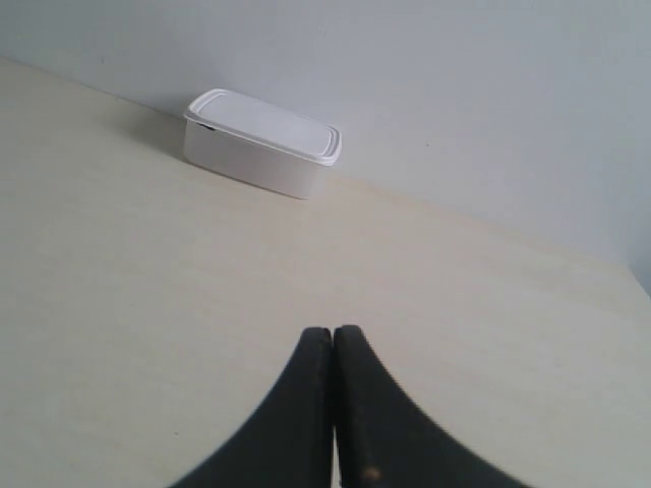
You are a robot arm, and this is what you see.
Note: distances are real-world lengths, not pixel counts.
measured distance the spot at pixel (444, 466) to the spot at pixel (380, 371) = 3.0 cm
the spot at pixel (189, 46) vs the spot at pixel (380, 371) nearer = the spot at pixel (380, 371)
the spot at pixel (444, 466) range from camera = 6.4 cm
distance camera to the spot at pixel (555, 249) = 72.5 cm
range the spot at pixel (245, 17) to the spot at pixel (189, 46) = 8.5 cm
